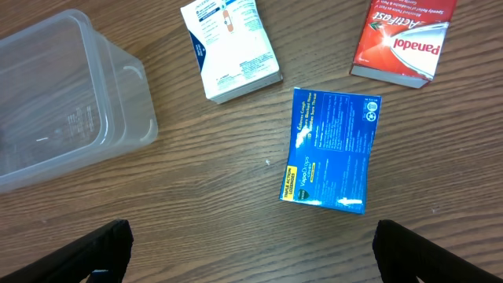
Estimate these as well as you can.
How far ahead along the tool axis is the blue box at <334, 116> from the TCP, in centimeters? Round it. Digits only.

16

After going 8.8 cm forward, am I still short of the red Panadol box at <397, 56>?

Yes

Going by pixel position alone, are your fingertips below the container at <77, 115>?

Yes

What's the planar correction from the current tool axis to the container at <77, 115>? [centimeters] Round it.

23 left, then 4 down

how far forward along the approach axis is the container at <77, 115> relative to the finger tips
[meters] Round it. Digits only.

0.25

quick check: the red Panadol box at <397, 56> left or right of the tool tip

right

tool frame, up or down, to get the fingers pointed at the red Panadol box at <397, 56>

up

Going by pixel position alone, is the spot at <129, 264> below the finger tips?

Yes

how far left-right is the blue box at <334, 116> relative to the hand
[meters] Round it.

0.08 right

